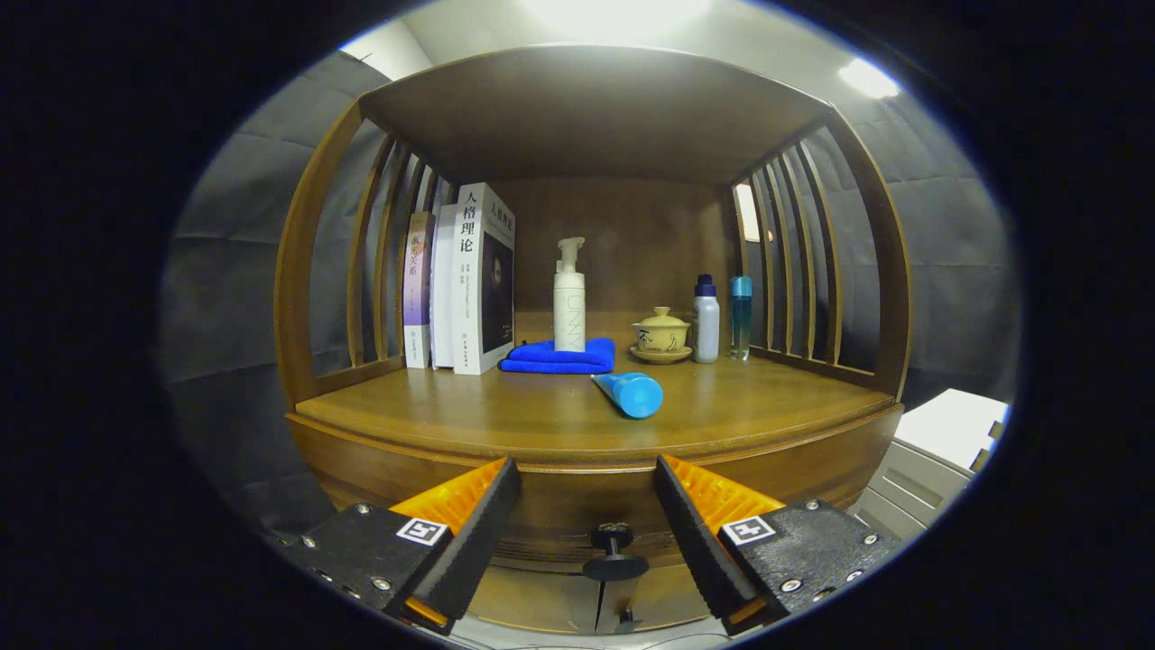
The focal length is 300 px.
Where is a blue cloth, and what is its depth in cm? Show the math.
Pixel: (535, 357)
Opposite edges: (502, 360), (613, 355)
Size in pixels = sqrt((613 - 502)^2 + (360 - 355)^2) = 111 px
True size ≈ 13.6 cm
Depth = focal length * true size / size in pixels = 300 * 13.6 / 111 = 36.8 cm
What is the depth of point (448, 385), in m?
0.280
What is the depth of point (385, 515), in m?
0.063
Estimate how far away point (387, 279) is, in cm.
30.6
